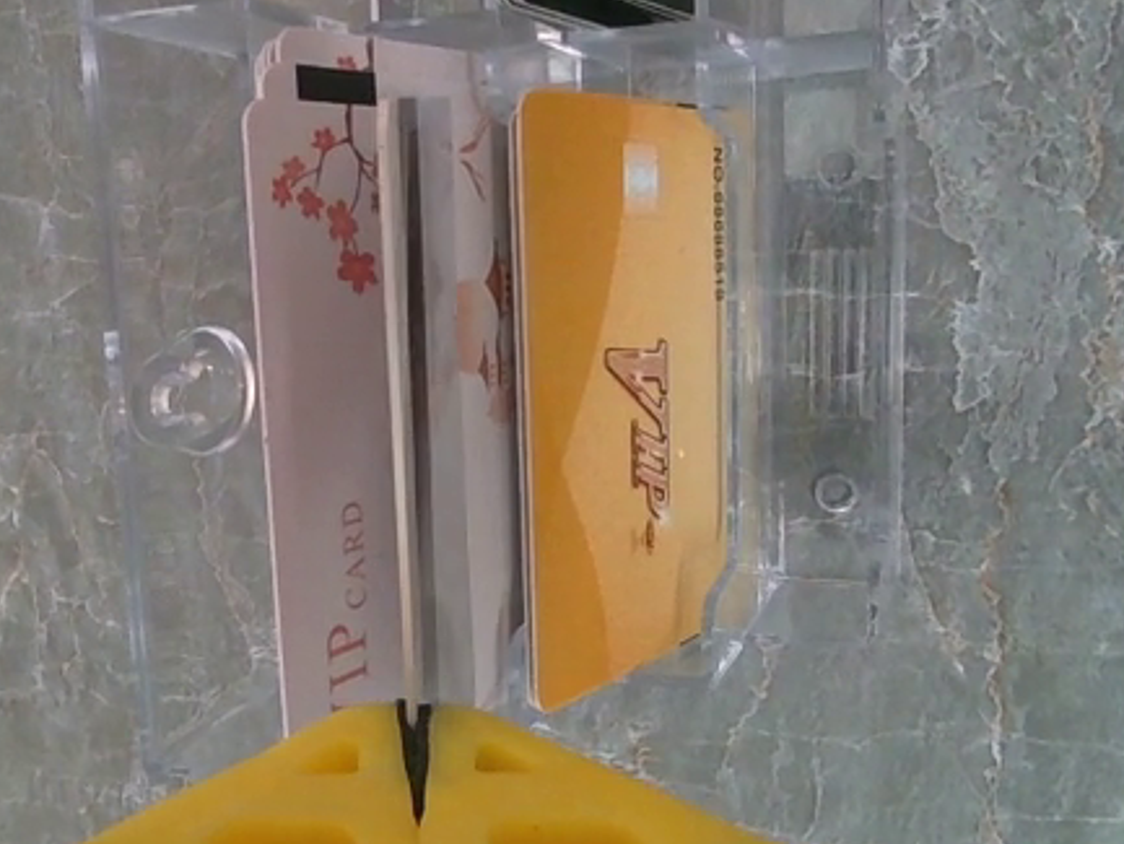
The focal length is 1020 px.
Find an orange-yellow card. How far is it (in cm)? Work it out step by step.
Position in the image: (619, 216)
Edges: (617, 96), (627, 670)
Apparent size = √((627 - 617)² + (670 - 96)²) = 574 px
Actual size ≈ 8.5 cm
Depth = focal length × actual size / apparent size = 1020 × 8.5 / 574 = 15.1 cm
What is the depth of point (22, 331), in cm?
26.0
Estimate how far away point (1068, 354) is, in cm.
17.8
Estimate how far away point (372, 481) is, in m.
0.13
